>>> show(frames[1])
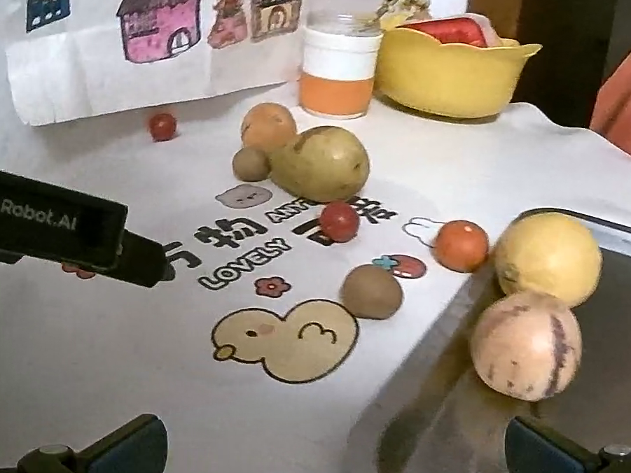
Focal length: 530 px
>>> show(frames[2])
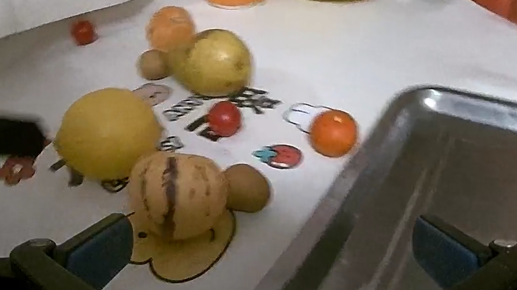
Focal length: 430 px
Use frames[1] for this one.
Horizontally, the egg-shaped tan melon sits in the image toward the right.
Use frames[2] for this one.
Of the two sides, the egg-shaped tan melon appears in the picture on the left.
